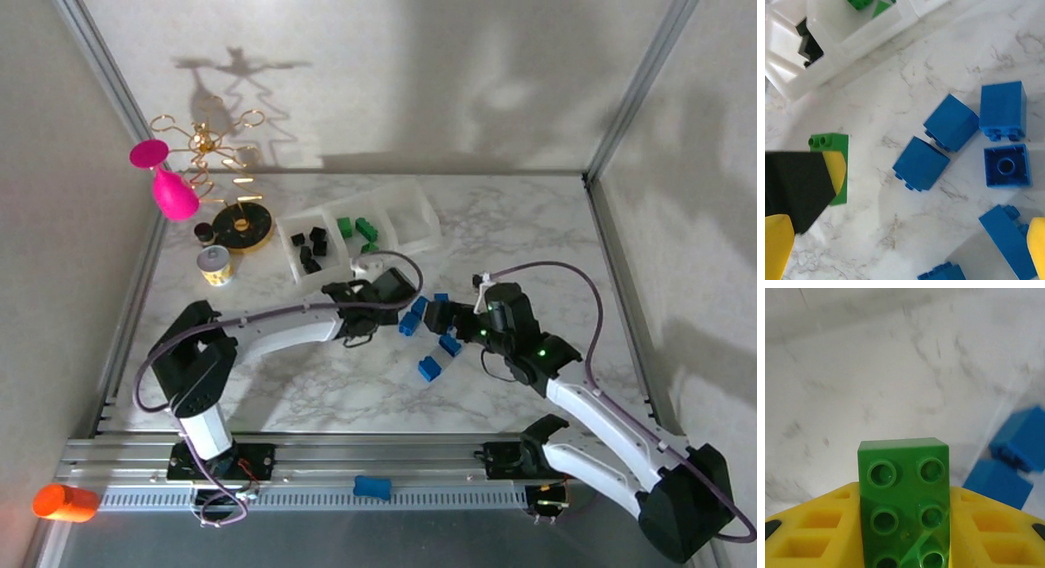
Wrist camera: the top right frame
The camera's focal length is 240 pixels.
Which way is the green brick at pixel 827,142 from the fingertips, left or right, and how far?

left by 73 millimeters

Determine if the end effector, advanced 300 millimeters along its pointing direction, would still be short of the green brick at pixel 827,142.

no

